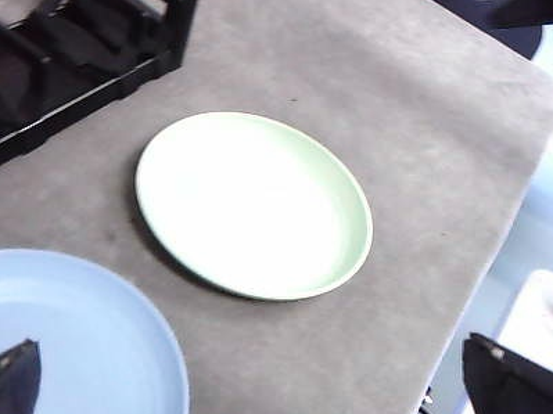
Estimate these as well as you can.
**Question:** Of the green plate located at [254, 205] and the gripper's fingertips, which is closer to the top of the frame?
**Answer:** The green plate located at [254, 205].

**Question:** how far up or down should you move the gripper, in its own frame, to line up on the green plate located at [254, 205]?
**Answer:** Down: 9.7cm.

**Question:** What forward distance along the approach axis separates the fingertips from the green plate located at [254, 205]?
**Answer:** 40.7cm.

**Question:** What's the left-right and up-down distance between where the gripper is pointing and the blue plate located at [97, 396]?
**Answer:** Left: 9.8cm / down: 16.4cm.

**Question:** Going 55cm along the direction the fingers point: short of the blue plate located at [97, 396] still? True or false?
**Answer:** False.

